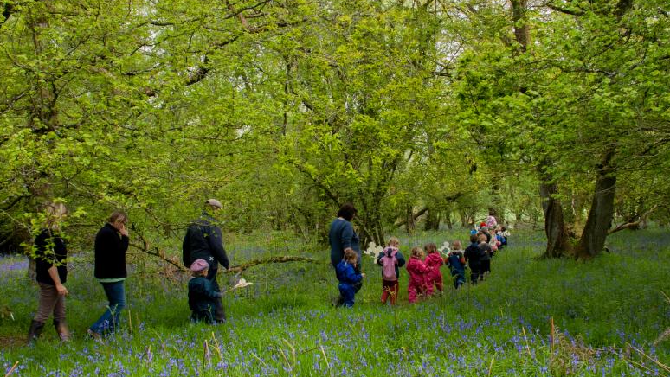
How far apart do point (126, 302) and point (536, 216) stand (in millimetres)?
25631

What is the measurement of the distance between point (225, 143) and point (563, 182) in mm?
7581

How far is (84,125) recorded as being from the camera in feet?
21.6

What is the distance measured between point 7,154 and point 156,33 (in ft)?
23.2

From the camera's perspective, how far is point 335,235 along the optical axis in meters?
8.79

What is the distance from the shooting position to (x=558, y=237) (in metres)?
13.7

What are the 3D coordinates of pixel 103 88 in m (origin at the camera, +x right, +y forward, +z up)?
(-3.61, 7.90, 1.56)

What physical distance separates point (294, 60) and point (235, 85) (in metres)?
1.69

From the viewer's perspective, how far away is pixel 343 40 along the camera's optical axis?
40.3 ft

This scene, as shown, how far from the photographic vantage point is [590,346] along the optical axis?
5.39m

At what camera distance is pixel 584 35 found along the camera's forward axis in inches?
241

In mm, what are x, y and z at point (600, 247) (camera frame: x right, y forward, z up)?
(6402, 12788, -1436)

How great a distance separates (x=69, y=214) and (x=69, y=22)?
3104 mm

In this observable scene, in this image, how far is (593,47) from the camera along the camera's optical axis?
6.00 m

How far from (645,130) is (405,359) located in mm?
3732

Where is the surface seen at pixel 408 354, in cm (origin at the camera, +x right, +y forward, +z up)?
(75, 533, -171)

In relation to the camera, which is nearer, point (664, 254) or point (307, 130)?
point (307, 130)

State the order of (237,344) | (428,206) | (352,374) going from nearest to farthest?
(352,374), (237,344), (428,206)

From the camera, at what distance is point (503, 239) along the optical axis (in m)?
18.9

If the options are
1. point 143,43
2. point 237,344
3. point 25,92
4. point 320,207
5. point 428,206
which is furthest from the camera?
point 428,206

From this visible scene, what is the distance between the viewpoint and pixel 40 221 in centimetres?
545

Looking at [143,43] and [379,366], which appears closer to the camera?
[379,366]

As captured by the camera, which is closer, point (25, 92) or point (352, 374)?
point (352, 374)
